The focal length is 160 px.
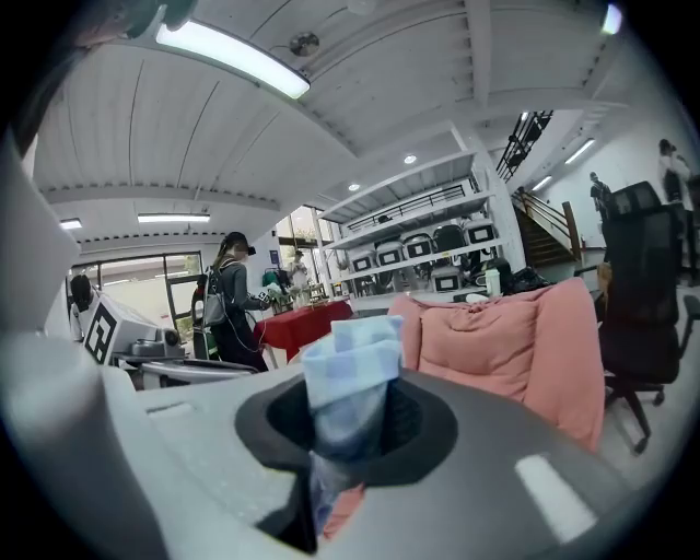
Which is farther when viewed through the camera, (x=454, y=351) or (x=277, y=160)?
(x=277, y=160)

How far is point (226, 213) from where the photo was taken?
9.656ft

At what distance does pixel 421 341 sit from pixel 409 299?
182mm

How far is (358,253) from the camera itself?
206.1 centimetres

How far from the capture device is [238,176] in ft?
6.768

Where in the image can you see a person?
[231, 302]

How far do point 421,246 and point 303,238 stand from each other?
4.480 m

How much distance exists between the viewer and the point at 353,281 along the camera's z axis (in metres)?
2.497

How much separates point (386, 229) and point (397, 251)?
27.3 centimetres

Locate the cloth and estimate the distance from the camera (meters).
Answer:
[351,373], 0.070 meters

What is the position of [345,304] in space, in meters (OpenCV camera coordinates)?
(-0.053, 0.277, 1.986)

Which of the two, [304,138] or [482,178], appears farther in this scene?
[304,138]

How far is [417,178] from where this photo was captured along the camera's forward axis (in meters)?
1.567

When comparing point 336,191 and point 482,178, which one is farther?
point 336,191

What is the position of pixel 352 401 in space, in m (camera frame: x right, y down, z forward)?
(0.002, 0.060, 0.071)

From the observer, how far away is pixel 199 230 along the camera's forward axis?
309.9 centimetres

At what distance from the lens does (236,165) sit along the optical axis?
1822 millimetres

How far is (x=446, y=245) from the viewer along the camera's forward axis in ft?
4.935

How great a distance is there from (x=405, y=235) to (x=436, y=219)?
1.374 ft
